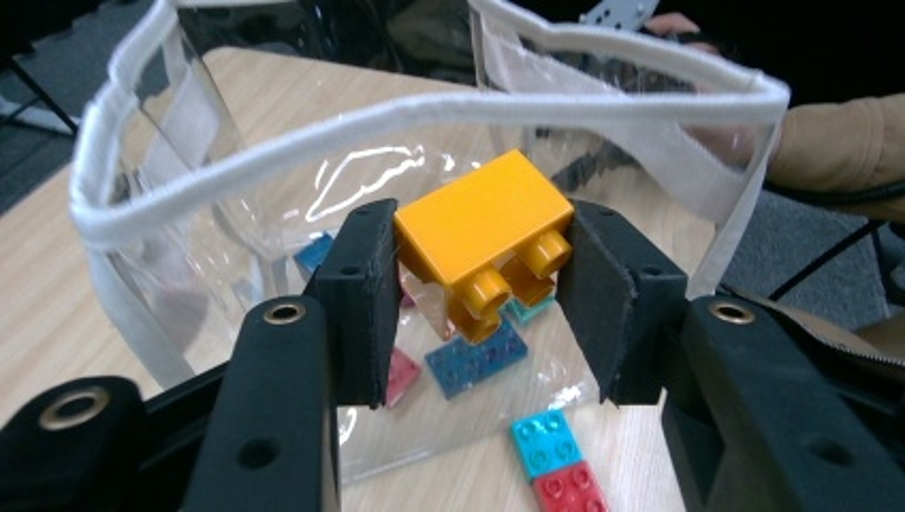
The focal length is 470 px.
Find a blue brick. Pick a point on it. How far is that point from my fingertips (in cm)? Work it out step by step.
Where the fingertips would meet: pixel (472, 236), depth ≈ 10.8 cm
Blue brick: pixel (464, 363), depth ≈ 30.6 cm
Forward = object depth − fingertip depth = 30.6 − 10.8 = 19.8 cm
Right of the fingertips ≈ 0.3 cm
Down from the fingertips ≈ 7.5 cm
Straight-line distance = √(forward² + right² + down²) = √(19.8² + 0.3² + 7.5²) = 21.2 cm
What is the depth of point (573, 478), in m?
0.251
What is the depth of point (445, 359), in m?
0.310
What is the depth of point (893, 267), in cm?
112.6
